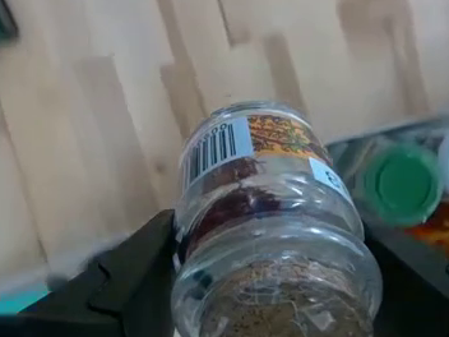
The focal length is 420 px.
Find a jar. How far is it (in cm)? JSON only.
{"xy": [277, 291], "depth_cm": 6.8}
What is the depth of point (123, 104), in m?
0.312
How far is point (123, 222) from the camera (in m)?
0.318
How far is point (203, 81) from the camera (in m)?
0.317
